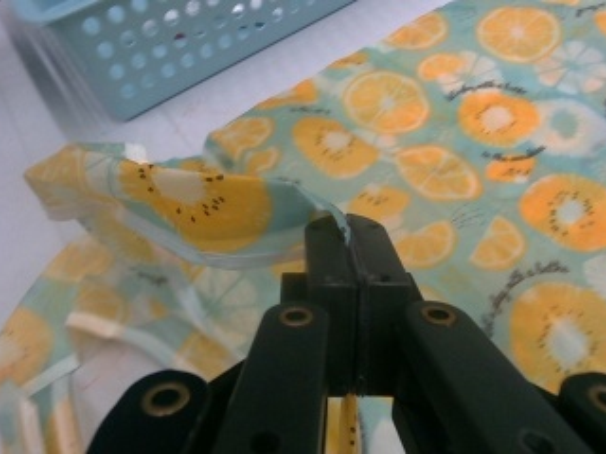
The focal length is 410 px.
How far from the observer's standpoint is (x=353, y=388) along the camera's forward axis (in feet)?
0.271

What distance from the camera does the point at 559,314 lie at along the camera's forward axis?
0.177m

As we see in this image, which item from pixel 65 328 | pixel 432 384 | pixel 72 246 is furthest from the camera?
pixel 72 246

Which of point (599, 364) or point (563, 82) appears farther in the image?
point (563, 82)

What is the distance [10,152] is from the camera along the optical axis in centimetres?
27.7

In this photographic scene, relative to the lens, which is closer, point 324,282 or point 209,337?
point 324,282

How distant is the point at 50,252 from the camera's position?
231mm

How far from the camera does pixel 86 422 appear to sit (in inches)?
6.99

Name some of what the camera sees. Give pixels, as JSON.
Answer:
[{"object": "bag", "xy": [188, 203]}]

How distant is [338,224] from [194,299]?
3.96 inches

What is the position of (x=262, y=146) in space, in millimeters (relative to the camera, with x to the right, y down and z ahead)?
(-23, -46, 237)

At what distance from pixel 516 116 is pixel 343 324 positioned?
21.5cm

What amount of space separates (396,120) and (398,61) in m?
0.054

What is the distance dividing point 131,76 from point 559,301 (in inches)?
10.42

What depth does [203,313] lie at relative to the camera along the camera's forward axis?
0.190m

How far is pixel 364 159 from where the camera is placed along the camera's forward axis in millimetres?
229

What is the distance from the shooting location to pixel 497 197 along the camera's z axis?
21.1 cm

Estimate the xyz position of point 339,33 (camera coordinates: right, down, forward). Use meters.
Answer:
(0.027, -0.144, 0.305)
